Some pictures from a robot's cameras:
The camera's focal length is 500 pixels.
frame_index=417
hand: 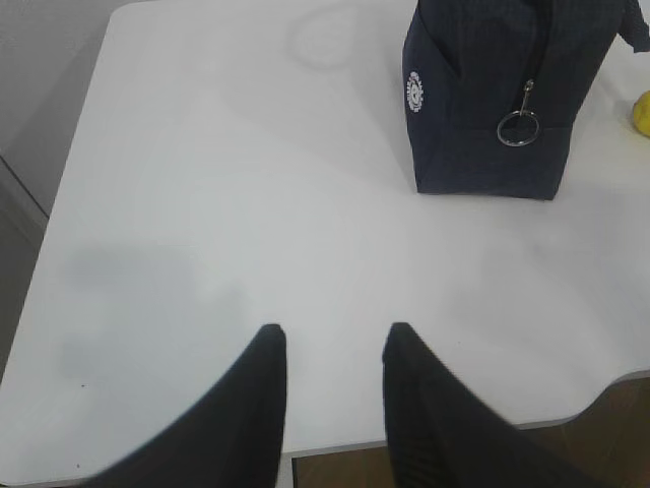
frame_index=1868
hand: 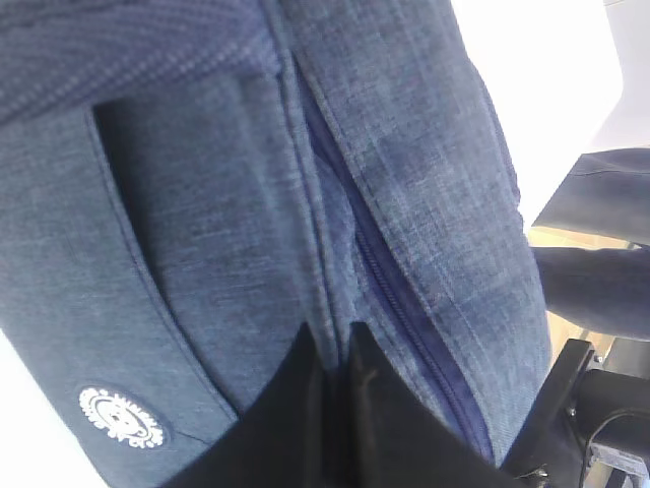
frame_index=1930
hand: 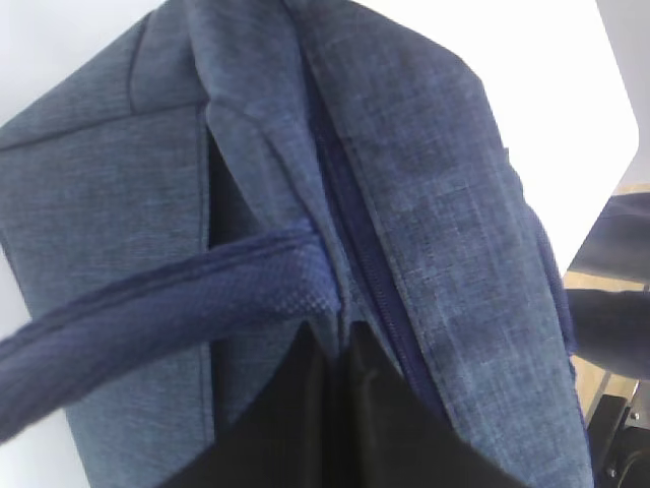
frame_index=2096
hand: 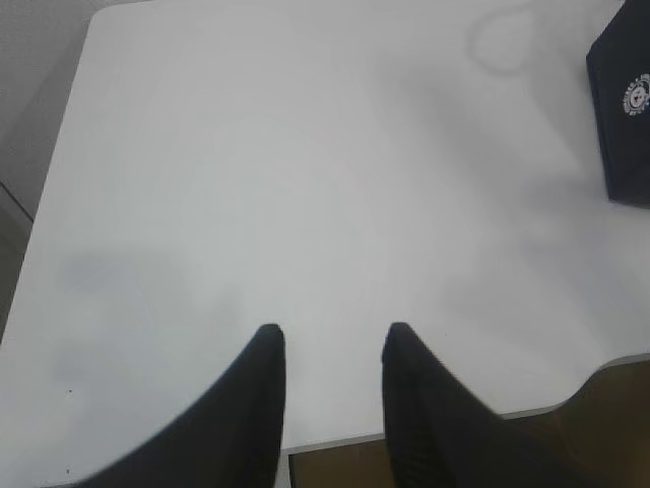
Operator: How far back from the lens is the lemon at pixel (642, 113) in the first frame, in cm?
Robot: 47.0
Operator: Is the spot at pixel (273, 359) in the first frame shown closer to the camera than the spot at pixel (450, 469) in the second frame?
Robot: No
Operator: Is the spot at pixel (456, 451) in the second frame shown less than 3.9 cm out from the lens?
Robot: No
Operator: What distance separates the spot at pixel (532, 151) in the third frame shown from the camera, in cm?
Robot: 45.4
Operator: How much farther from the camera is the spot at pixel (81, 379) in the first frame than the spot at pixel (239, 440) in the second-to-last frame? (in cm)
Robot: 30.0
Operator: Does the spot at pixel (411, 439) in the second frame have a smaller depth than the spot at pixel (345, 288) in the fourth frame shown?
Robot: Yes
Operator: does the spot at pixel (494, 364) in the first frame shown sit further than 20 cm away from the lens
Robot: Yes
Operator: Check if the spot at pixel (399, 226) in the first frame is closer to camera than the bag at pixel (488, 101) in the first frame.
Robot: No
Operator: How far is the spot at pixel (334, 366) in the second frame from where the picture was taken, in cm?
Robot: 9.6
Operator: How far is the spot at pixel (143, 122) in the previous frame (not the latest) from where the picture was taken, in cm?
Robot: 12.4
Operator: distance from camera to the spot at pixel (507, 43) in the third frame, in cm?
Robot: 42.9
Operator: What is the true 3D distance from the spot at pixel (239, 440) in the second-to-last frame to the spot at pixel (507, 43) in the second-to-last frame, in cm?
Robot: 43.6
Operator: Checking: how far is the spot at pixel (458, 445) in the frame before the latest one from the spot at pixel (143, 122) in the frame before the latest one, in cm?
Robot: 10.1
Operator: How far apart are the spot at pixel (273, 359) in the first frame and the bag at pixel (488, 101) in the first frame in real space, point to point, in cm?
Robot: 32.3
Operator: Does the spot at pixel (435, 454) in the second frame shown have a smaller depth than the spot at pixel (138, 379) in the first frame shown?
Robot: Yes
